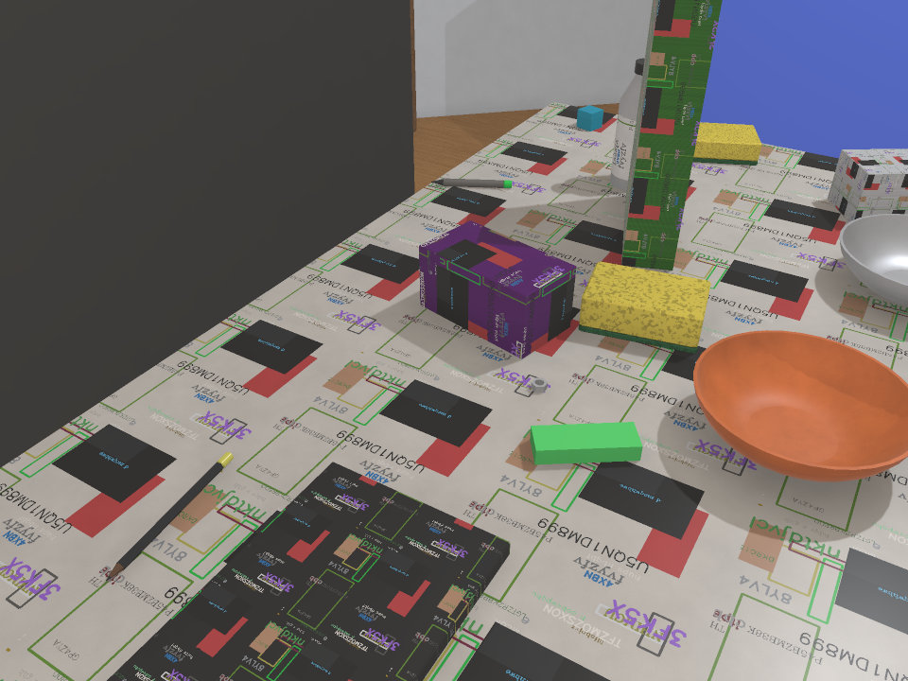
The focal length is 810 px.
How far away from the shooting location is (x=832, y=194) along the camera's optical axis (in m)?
1.039

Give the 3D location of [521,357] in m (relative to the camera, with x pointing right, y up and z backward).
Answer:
(0.064, -0.016, -0.765)

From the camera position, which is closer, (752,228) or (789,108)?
(752,228)

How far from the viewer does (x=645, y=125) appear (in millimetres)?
817

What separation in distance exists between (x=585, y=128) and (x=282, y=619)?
0.939 metres

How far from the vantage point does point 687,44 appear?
76.6 centimetres

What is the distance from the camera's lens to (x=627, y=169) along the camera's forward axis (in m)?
1.055

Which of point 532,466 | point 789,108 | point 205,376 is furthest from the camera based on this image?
point 789,108

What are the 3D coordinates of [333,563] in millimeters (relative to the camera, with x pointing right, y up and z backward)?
(-82, -152, -555)

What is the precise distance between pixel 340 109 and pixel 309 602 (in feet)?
3.238

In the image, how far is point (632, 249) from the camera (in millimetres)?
897

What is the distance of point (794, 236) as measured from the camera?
0.969m

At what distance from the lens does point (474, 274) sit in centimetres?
76.2

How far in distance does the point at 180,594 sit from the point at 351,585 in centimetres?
11.7

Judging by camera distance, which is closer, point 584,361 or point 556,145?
point 584,361

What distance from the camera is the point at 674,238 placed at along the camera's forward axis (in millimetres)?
880

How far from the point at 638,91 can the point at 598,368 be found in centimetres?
42.6
